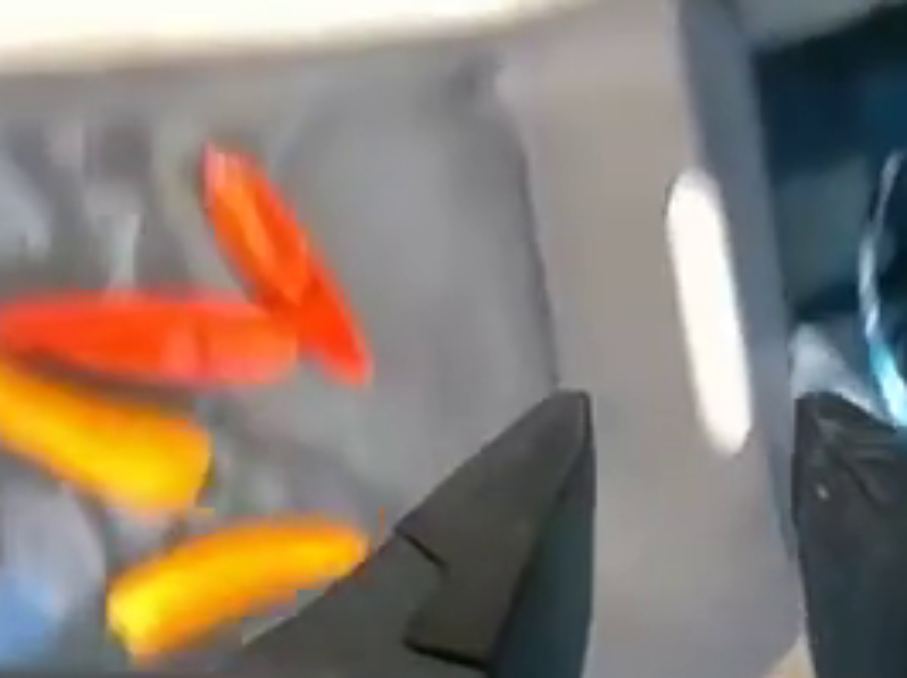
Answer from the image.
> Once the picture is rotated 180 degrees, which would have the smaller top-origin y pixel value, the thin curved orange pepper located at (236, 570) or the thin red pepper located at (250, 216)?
the thin curved orange pepper
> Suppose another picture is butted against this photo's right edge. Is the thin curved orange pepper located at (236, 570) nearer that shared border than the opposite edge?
no
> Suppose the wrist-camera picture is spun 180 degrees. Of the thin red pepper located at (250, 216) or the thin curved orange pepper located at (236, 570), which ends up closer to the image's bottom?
the thin red pepper
